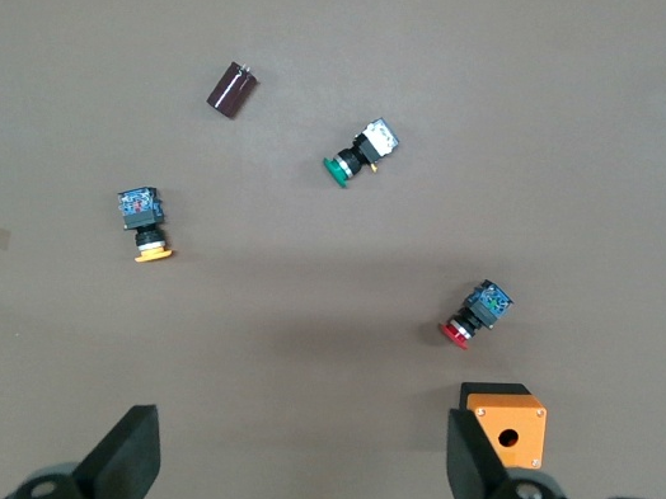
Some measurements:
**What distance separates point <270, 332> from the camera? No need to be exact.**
I'd say 0.58 m.

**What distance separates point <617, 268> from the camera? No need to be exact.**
I'd say 0.56 m.

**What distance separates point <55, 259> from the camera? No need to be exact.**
I'd say 0.56 m.

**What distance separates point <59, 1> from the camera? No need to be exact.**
I'd say 0.52 m.

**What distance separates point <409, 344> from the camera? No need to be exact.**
I'd say 0.58 m.

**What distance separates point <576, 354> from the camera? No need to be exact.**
I'd say 0.58 m.

